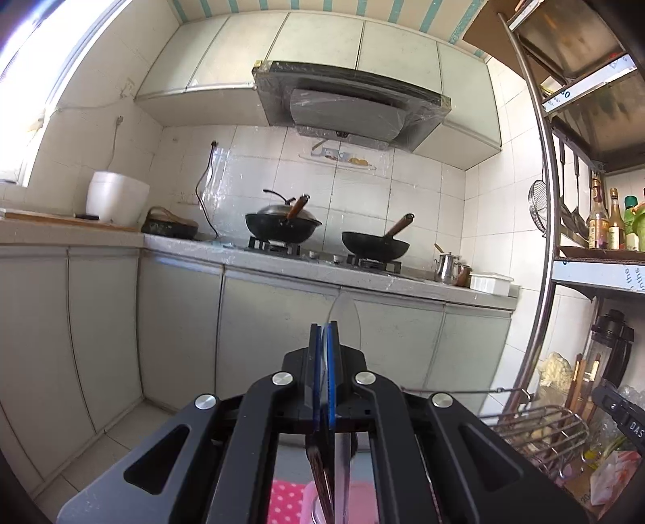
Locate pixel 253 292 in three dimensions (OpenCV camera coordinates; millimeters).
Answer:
(-230, 86, 792)

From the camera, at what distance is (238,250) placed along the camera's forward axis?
781mm

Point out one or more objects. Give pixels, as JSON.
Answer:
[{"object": "spoon bowl", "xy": [343, 323]}]

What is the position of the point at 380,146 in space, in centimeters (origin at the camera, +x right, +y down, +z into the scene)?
(34.1, -70.7, 133.1)

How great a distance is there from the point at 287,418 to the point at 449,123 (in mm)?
1312

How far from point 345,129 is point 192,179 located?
37.86 inches

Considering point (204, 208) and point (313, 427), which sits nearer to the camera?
point (313, 427)

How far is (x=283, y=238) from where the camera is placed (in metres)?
1.038

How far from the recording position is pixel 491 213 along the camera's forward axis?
1.085 m

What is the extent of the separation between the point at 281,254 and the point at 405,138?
3.297 ft

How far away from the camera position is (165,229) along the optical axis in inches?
36.97

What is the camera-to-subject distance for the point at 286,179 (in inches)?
52.72

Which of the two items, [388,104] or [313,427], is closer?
[313,427]

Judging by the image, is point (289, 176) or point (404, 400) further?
point (289, 176)

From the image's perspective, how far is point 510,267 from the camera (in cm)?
89.7

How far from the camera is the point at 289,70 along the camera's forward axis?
31.65 inches

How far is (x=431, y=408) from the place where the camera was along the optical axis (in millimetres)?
63

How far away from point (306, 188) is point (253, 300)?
792 mm
